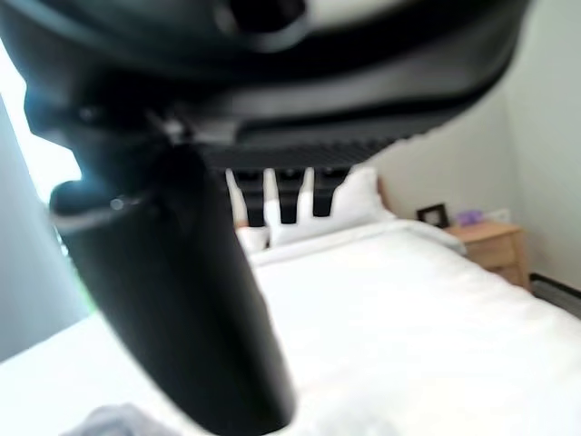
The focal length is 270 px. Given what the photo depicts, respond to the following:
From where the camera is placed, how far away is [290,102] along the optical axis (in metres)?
0.050

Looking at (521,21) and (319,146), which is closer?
(521,21)

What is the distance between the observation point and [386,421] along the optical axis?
0.256 m

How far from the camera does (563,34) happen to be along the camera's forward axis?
3.478ft

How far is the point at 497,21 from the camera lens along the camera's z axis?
0.143 ft

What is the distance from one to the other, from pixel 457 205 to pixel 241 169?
1782 mm

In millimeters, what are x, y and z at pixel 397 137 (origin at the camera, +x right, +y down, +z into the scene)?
(24, -20, 62)

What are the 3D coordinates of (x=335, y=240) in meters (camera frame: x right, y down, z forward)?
(0.203, 0.061, 1.213)

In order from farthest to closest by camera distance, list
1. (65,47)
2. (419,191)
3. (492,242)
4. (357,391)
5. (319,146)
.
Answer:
(419,191) → (492,242) → (357,391) → (319,146) → (65,47)

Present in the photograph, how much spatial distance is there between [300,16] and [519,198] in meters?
1.913

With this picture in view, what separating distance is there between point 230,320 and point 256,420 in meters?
0.029

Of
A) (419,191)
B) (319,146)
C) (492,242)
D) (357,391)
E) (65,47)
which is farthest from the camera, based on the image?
(419,191)

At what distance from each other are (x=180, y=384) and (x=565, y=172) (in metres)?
1.803

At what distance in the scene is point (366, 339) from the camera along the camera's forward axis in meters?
0.399

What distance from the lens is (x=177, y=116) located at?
0.051 m

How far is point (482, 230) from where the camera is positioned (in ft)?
4.405

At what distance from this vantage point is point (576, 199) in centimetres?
124.1

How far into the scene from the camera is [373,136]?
60 millimetres

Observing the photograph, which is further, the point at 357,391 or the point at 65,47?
the point at 357,391

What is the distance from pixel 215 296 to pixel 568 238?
1.900 meters

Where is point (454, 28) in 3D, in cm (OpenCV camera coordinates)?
(2.6, -3.1, 4.3)

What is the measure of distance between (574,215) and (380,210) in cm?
88.5

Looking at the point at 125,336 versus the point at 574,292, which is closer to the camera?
the point at 125,336
